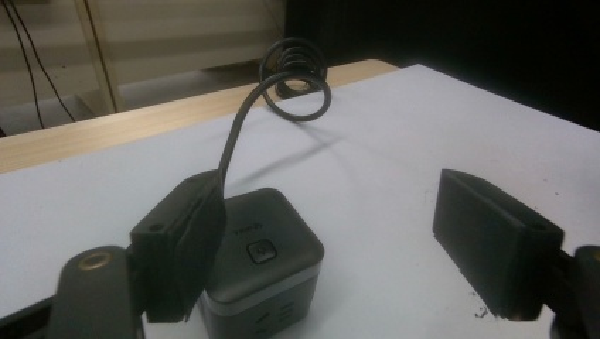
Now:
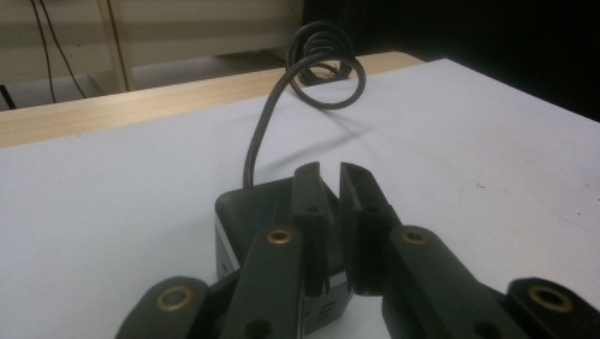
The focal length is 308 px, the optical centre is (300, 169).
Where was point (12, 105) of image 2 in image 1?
[1, 132]
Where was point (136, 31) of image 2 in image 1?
[121, 50]
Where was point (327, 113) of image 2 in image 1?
[300, 125]
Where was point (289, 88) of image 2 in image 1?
[263, 103]
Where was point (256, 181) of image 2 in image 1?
[226, 196]
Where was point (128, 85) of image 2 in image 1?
[115, 103]
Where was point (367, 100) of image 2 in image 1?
[340, 111]
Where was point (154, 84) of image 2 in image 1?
[142, 100]
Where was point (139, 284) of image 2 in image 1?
hidden
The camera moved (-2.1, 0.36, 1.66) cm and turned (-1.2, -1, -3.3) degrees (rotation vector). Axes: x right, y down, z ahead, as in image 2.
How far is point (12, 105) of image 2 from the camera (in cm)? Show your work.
Match in image 1: (1, 132)
Lens distortion: small
Corrected for the turn = (1, 132) rotated by (1.2, 1, 3.3) degrees = (13, 109)
Shift in y = 109 - 105 = 4 px, too small to triangulate
Depth by eye ≈ 122.5 cm
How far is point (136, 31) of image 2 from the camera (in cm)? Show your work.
Match in image 1: (121, 50)
Lens distortion: small
Corrected for the turn = (121, 50) rotated by (1.2, 1, 3.3) degrees = (134, 34)
Shift in y = 34 - 31 = 3 px, too small to triangulate
Depth by eye ≈ 123.0 cm
